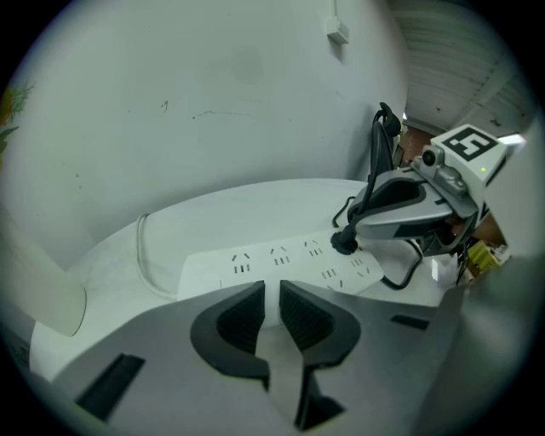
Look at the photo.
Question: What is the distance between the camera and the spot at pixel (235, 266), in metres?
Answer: 0.130 m

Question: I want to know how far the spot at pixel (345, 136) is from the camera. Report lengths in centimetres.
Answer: 52.6 cm

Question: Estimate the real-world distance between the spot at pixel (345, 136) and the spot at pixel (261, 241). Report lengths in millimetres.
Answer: 667 mm

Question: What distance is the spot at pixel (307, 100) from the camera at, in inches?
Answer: 12.8 in

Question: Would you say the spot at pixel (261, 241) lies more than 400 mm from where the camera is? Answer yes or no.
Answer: no

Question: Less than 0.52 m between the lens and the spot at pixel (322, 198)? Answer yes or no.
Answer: yes

